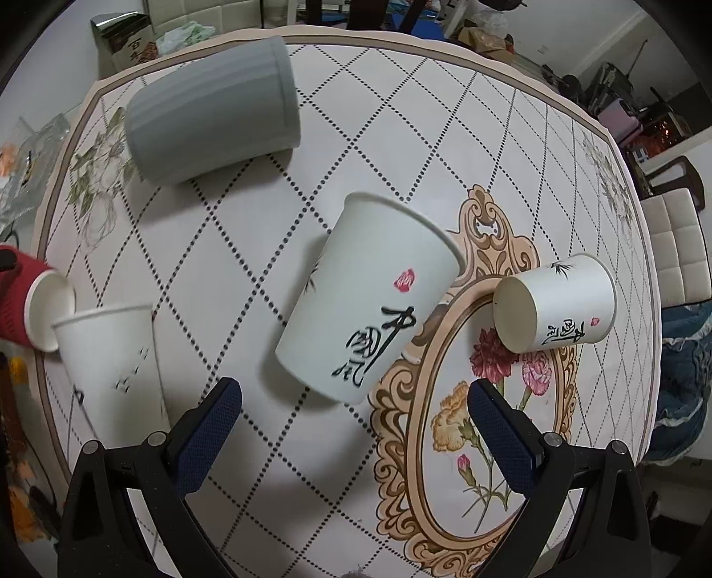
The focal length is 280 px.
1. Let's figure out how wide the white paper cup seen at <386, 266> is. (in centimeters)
5.6 cm.
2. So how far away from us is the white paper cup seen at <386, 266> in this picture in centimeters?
11.2 cm.
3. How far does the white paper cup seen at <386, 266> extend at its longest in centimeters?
8.8 cm.
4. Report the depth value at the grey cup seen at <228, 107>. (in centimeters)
10.6 cm.
